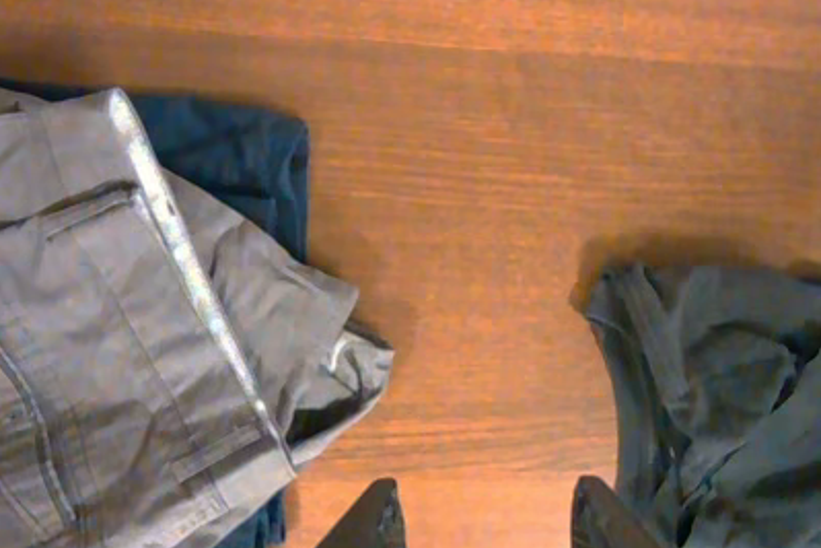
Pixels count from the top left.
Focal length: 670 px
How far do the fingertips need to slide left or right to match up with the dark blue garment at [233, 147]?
15.7 cm to the left, more or less.
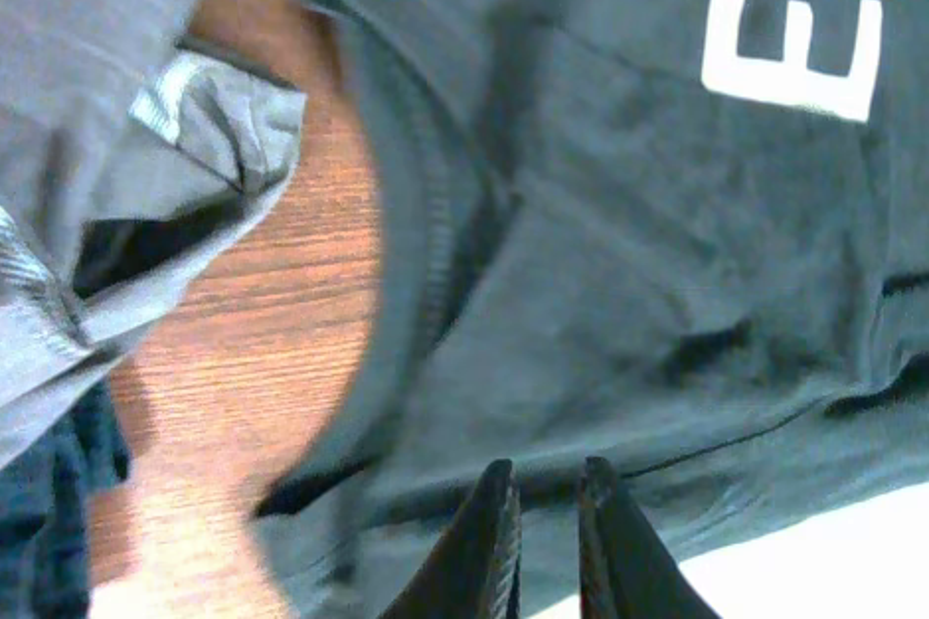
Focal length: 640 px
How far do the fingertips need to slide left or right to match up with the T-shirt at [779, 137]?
9.4 cm to the right, more or less.
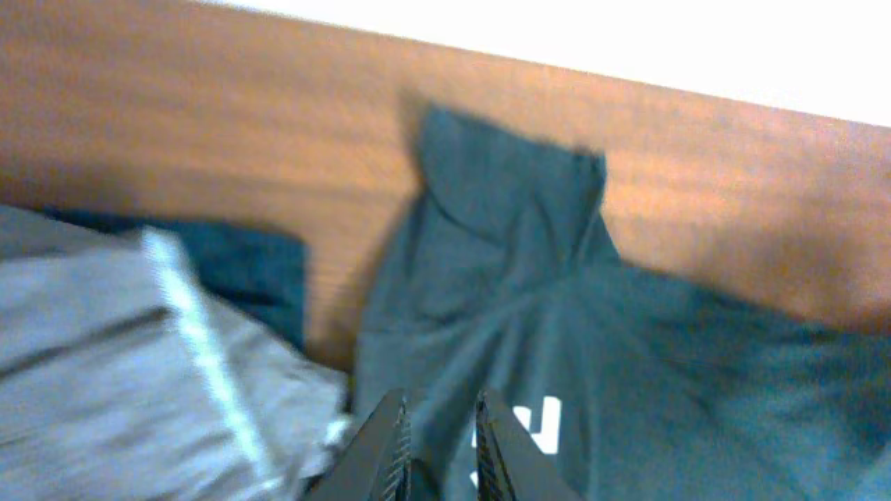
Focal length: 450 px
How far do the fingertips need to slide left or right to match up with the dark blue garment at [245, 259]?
15.2 cm to the left, more or less.
